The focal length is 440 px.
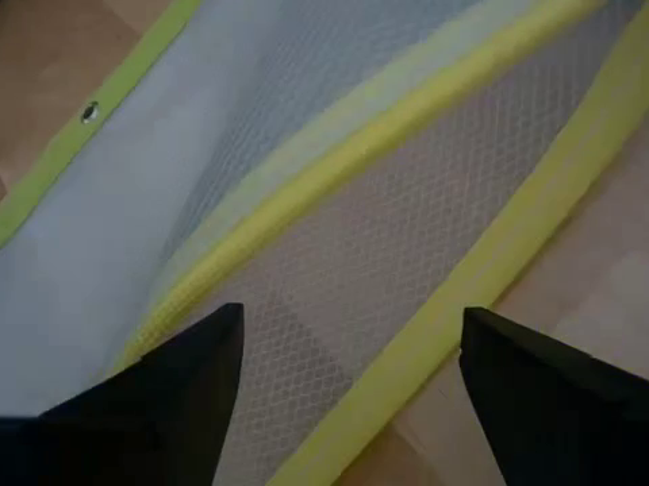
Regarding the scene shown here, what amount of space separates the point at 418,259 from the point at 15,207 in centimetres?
24.7

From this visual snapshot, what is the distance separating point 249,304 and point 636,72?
15.9 centimetres

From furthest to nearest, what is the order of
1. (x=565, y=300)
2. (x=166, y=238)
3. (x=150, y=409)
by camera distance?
(x=166, y=238), (x=565, y=300), (x=150, y=409)

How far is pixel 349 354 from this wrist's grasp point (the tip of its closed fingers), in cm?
5.1

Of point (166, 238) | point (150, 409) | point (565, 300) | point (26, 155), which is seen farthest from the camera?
point (26, 155)

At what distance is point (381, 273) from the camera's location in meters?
0.162

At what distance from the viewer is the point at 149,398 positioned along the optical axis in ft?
0.197

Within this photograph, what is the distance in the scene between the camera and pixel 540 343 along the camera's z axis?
3.24 inches

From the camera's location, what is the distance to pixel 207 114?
8.58 inches

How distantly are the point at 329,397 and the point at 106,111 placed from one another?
211mm

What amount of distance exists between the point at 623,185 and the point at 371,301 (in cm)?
8.9

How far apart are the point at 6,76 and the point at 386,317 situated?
0.343 metres

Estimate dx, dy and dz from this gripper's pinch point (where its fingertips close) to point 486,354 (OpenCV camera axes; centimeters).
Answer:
(2.8, 0.2, -2.0)

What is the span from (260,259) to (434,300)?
0.074 meters

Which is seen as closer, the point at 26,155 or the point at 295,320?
the point at 295,320

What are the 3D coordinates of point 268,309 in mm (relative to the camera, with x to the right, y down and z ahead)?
(-23, 27, 174)

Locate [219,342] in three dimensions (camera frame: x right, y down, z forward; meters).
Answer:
(-0.020, 0.019, 0.083)

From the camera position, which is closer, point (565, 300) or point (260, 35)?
point (565, 300)

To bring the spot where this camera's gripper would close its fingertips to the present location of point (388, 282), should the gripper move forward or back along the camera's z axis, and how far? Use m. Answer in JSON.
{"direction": "forward", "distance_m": 0.050}

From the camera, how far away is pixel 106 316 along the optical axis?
0.205 m

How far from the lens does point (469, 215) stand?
15.7 cm

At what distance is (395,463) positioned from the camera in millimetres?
139

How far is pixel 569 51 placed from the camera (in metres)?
0.161

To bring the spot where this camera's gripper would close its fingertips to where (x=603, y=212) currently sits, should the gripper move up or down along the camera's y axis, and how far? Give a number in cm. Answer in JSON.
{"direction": "up", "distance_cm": 3.0}

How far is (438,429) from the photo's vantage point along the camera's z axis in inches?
5.42

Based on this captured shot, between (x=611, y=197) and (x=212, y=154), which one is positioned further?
(x=212, y=154)

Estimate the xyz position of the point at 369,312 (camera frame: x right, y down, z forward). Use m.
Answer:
(0.016, 0.025, 0.159)
